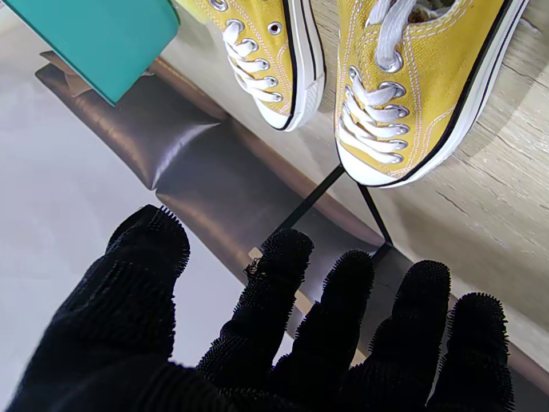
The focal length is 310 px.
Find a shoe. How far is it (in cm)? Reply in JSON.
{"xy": [267, 26], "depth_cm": 20.0}
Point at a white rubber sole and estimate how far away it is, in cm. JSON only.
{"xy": [361, 172], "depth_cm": 23.4}
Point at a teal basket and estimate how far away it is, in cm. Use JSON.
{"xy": [109, 35], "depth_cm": 38.2}
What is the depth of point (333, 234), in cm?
53.5
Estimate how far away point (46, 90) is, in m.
0.686
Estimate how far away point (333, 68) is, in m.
0.252
